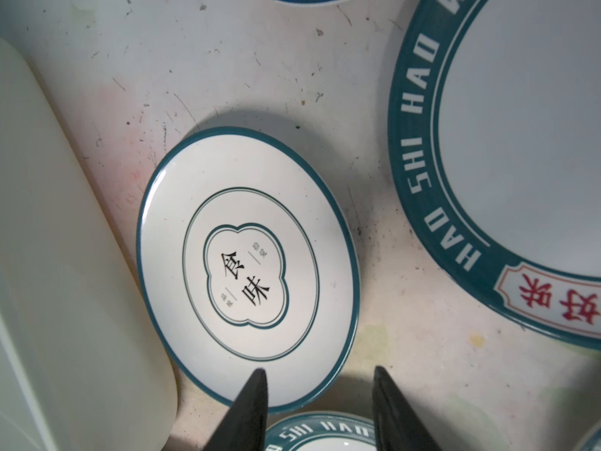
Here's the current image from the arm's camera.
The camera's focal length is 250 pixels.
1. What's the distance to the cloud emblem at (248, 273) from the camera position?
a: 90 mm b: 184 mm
b
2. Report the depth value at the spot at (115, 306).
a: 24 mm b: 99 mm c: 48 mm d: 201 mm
d
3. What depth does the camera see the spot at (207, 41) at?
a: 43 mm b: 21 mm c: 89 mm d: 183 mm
d
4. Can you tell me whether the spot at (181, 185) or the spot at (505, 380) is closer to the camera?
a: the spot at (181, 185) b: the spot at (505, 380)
b
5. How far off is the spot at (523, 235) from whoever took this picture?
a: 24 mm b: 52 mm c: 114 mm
c
